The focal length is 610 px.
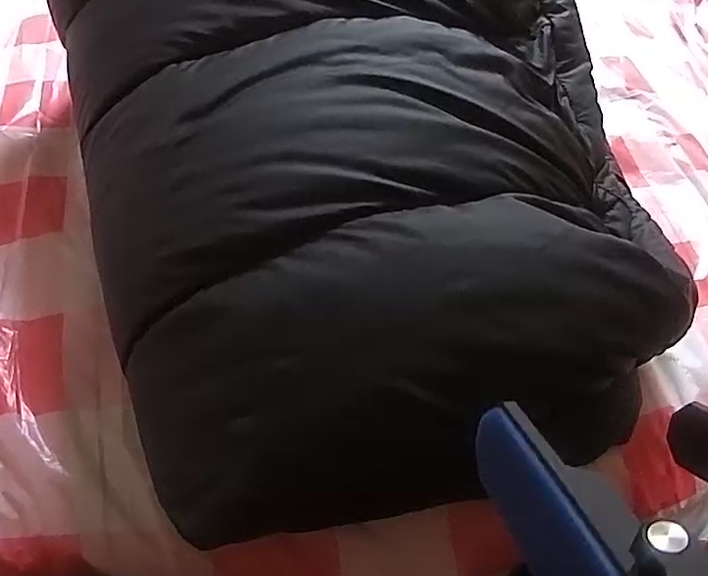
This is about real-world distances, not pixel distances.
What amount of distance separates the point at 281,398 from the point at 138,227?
76mm

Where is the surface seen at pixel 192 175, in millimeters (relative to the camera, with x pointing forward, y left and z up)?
(187, 51, 36)

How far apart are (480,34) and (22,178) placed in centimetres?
27.5

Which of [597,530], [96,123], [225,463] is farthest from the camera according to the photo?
[96,123]

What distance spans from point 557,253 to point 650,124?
0.435m

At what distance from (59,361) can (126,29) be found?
15.9 cm

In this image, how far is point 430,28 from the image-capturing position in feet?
0.789

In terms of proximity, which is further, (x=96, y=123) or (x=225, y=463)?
(x=96, y=123)

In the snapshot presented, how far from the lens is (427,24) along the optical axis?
0.245 meters

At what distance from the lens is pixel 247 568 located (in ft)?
0.770

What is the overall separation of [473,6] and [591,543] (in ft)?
0.850

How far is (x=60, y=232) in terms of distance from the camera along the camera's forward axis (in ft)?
0.993

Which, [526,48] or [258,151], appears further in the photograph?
[526,48]

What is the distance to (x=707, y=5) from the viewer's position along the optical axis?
761mm

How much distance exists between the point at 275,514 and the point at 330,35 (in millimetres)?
170

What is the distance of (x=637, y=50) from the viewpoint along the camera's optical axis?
0.621 m

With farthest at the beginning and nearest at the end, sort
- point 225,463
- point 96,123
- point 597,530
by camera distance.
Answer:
point 96,123 → point 225,463 → point 597,530

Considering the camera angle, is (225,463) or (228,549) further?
(228,549)

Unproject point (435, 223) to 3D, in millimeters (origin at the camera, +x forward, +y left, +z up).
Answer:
(187, -26, 20)

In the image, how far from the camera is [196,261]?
17.7 cm

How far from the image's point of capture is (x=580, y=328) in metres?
0.189

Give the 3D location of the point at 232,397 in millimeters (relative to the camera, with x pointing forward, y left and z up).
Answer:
(164, 33, -31)

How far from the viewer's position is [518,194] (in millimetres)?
213
